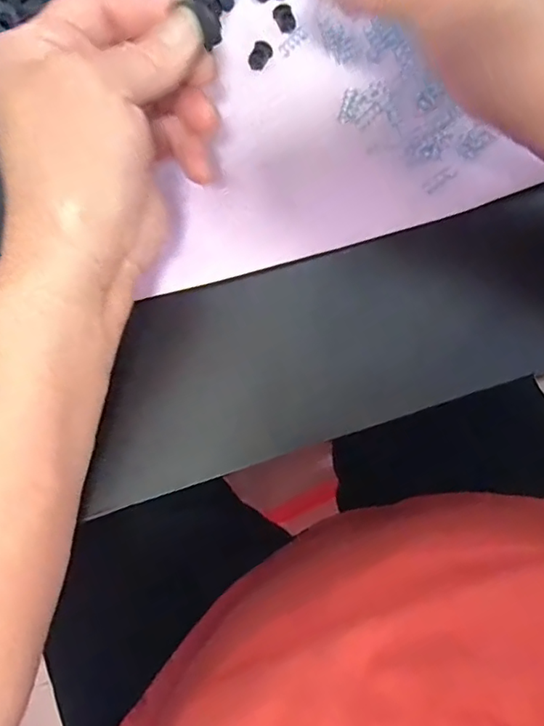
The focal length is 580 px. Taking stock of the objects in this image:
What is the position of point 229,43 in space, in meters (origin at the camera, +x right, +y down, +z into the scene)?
(-0.023, -0.176, 0.316)

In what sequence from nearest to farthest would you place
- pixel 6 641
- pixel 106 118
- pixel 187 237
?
pixel 106 118 < pixel 6 641 < pixel 187 237

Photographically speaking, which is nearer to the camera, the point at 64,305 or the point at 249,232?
the point at 64,305

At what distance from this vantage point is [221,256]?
29.3cm

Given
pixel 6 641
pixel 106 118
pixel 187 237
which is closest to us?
pixel 106 118

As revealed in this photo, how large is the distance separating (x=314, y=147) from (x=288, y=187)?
0.089 ft

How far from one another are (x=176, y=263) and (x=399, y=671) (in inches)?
8.04

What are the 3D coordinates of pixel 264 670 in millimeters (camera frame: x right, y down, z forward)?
(-3, 126, 242)

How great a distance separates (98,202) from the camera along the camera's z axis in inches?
7.94

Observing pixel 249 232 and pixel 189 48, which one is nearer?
pixel 189 48

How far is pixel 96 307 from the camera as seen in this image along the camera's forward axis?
0.217 meters

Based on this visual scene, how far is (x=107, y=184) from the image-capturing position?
0.662ft

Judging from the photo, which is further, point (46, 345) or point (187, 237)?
point (187, 237)

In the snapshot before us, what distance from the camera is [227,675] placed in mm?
254

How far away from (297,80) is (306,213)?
3.12 inches

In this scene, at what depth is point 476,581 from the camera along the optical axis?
248mm

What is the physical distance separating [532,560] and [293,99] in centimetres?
25.7

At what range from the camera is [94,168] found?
199 millimetres

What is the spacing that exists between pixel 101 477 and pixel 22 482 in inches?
2.51

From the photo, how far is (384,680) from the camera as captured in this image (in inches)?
8.44

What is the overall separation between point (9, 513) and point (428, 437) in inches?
12.94

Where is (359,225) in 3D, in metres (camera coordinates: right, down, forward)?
(0.045, -0.071, 0.295)

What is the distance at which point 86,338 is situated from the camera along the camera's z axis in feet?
0.714
